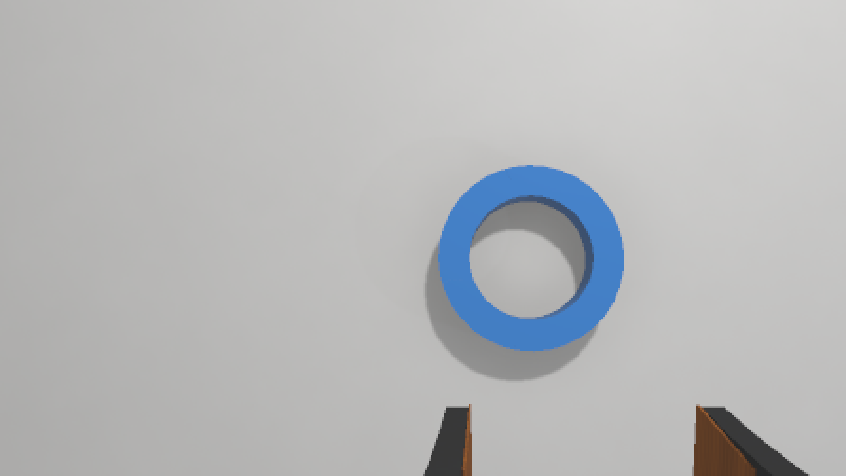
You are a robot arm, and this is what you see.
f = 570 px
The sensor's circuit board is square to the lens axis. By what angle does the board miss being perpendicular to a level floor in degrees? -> 83°
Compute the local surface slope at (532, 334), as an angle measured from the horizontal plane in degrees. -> 0°
